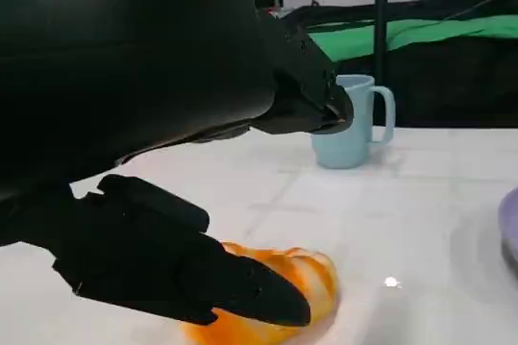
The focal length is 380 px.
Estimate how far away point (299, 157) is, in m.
0.500
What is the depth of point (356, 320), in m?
0.242
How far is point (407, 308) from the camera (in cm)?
24.6
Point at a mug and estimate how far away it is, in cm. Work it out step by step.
Pixel: (345, 150)
Edges: (338, 169), (374, 85)
Span in the image = sqrt((374 - 338)^2 + (169 - 85)^2) = 91 px
Actual span ≈ 10.1 cm
Depth = focal length * actual span / span in the image = 380 * 10.1 / 91 = 42.2 cm
